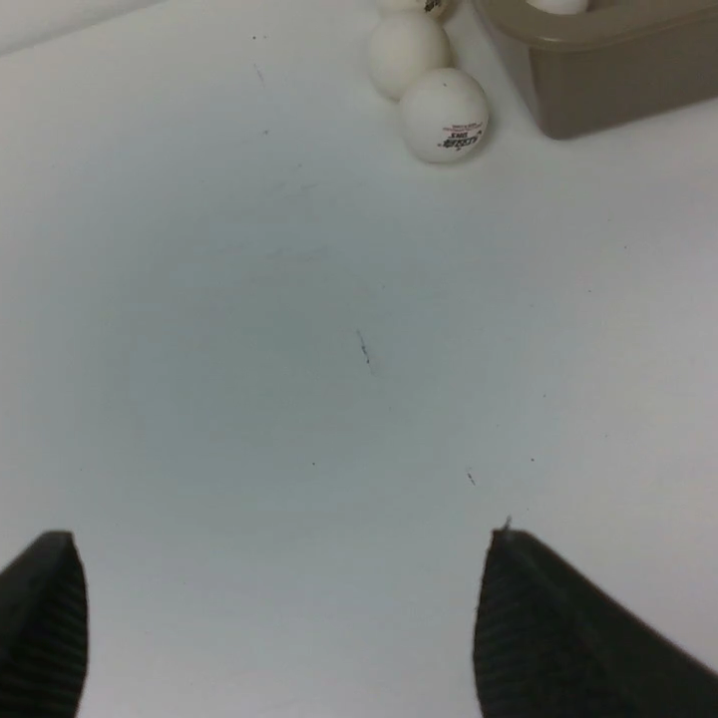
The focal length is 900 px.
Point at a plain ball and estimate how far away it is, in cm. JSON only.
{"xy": [445, 101], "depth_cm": 39.4}
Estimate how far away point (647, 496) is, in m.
0.326
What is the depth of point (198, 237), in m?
0.420
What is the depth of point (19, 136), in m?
0.473
